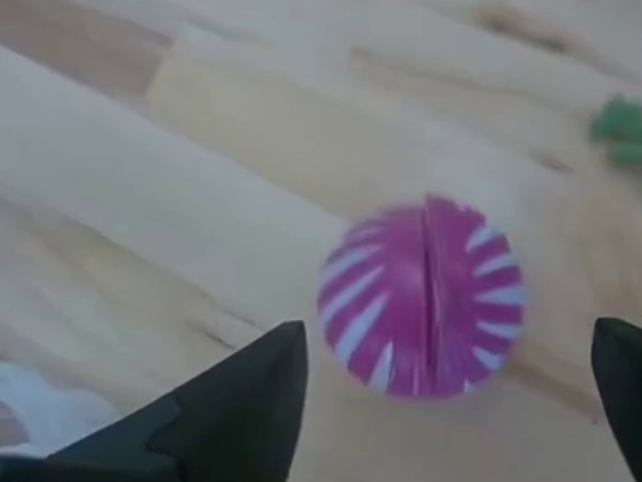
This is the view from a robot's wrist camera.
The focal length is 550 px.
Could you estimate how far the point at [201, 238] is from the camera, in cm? I'd say 19.5 cm.
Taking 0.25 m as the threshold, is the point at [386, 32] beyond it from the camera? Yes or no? no
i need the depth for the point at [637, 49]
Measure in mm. The depth is 161 mm.
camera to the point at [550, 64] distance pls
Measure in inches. Somewhere near 6.6 in.
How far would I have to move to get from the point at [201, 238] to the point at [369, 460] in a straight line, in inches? Roughly 3.6 in.
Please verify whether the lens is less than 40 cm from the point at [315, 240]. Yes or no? yes
